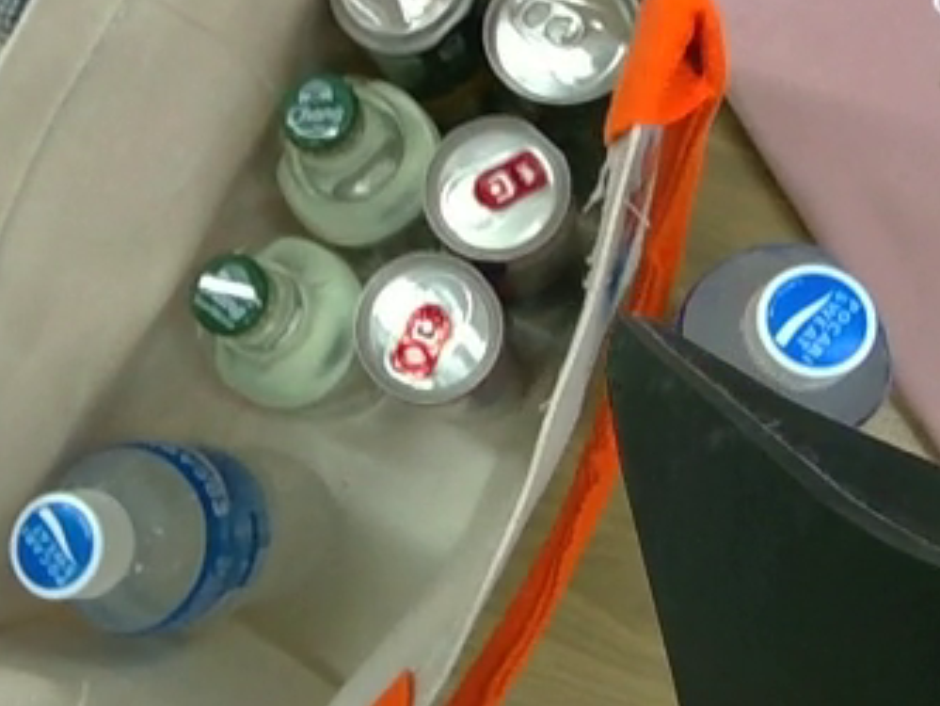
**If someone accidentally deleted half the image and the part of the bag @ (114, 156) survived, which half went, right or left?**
right

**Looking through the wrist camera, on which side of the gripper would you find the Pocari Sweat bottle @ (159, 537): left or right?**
left

